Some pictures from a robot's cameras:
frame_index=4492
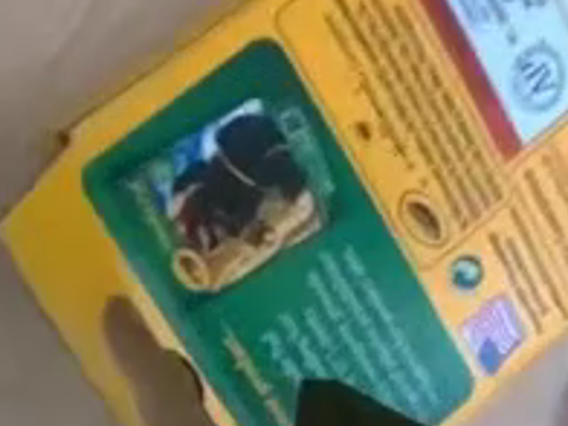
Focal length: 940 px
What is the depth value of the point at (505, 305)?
The point at (505, 305) sits about 5.9 inches away.
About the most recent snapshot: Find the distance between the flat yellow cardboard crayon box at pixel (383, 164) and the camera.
Around 5.4 inches.
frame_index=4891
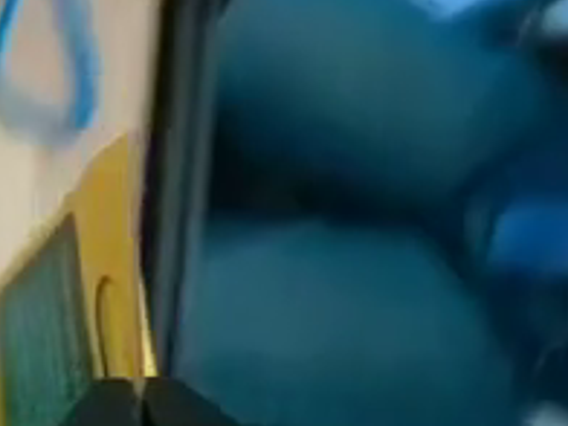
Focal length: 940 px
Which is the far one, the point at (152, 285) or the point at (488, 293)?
That would be the point at (488, 293).
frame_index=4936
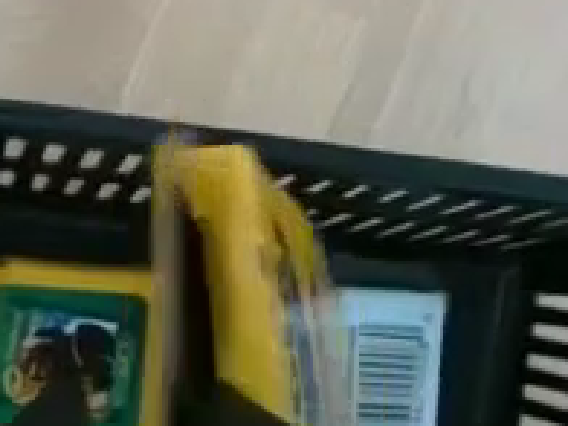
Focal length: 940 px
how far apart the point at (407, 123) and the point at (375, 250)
About 1.3 inches.
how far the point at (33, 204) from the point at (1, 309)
Best guess: 0.9 inches.
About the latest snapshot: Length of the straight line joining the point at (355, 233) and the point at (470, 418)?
Roughly 2.3 inches.
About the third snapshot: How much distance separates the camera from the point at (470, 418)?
Close to 9.0 inches.
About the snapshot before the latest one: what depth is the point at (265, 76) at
Estimated at 32.6 inches.
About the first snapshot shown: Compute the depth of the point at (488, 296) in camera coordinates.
The point at (488, 296) sits about 5.8 inches away.
